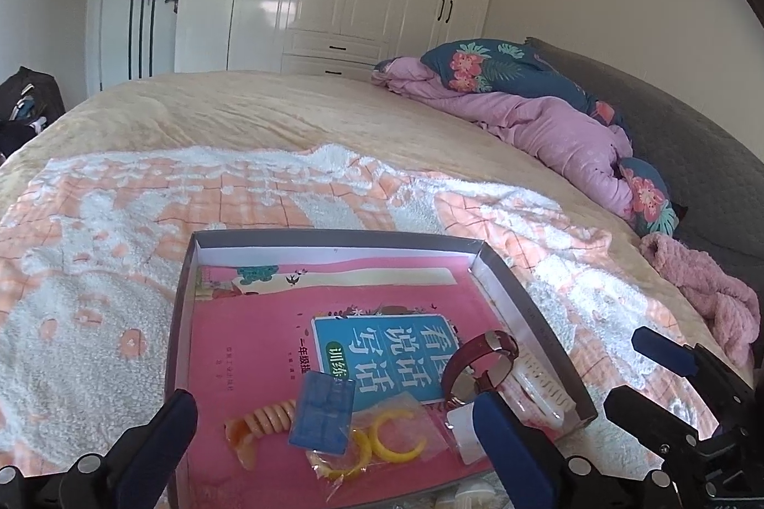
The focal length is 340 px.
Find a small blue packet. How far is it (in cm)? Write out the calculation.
Position in the image: (322, 423)
Edge pixels: (296, 406), (351, 419)
Size in the image = sqrt((351 - 296)**2 + (419 - 406)**2) = 57 px
Actual size ~ 3.0 cm
Depth = focal length * actual size / size in the image = 340 * 3.0 / 57 = 17.9 cm
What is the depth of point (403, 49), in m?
2.074
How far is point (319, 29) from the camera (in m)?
1.886
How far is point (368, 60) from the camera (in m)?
2.116
